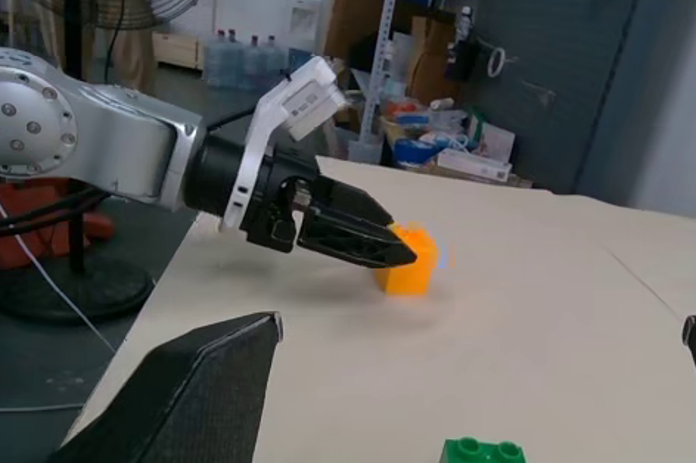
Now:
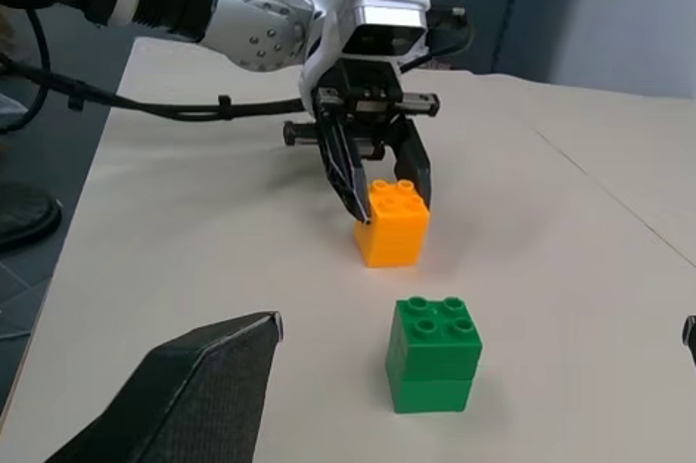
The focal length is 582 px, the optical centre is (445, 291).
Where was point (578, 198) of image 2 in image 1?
[657, 331]
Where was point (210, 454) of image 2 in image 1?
on the gripper
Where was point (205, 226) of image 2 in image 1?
hidden
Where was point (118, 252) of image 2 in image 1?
hidden
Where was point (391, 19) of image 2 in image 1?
moved
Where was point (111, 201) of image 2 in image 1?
[182, 296]
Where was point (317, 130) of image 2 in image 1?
moved
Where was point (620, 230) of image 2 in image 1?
out of view
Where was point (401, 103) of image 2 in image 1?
moved
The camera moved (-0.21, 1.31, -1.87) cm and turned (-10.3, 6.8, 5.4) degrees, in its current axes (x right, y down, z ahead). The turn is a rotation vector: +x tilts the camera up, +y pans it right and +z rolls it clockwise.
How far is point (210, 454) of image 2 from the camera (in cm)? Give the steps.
In image 1: it moves with the camera, so can't triangulate
Estimated depth: about 7.1 cm
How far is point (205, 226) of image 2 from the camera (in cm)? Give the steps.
In image 1: hidden, so can't triangulate
Estimated depth: about 34.8 cm
